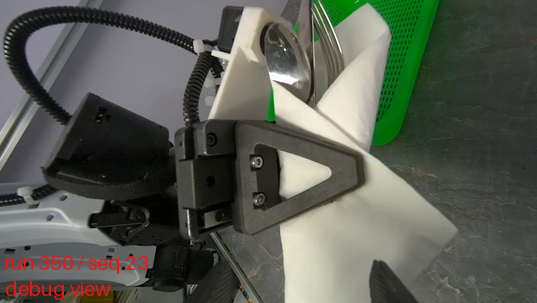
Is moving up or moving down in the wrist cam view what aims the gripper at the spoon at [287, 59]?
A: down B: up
B
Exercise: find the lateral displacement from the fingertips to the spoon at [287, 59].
Left by 0.005 m
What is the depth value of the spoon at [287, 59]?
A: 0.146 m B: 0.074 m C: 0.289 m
A
